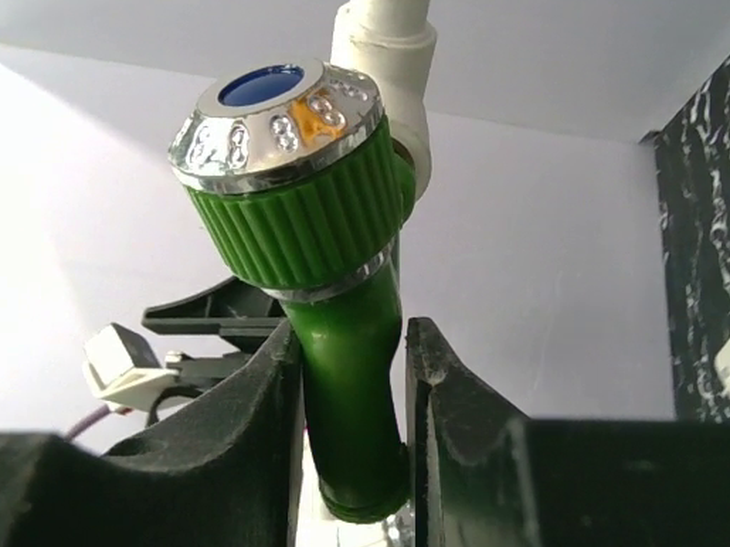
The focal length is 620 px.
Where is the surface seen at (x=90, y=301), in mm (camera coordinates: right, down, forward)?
(-320, 32, 732)

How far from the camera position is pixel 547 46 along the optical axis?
70.9 cm

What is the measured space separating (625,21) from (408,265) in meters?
0.372

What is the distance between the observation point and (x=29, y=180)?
78.1 cm

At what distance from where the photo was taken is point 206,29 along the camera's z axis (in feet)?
2.529

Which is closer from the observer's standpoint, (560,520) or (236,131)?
(560,520)

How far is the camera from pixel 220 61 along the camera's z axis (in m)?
0.823

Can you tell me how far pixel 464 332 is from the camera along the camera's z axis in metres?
0.746

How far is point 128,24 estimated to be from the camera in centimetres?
78.2

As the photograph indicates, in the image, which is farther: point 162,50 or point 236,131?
point 162,50

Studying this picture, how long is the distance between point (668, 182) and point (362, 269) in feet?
2.455

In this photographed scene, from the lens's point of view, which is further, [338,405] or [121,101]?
[121,101]

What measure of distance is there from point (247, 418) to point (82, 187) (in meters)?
0.785

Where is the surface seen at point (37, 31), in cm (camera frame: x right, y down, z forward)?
(-43.1, -31.9, 81.8)

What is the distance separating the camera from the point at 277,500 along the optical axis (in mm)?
94

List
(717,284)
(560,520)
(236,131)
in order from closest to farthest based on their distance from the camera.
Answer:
(560,520)
(236,131)
(717,284)

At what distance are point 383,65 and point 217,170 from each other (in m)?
0.100

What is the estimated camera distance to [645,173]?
85.0 cm

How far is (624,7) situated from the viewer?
639 millimetres

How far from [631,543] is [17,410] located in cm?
77.4

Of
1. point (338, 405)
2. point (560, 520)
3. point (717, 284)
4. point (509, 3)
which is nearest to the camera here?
point (560, 520)

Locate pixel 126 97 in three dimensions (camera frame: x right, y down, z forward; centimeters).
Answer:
(-31.9, -23.8, 83.4)

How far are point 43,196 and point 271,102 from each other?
0.773m
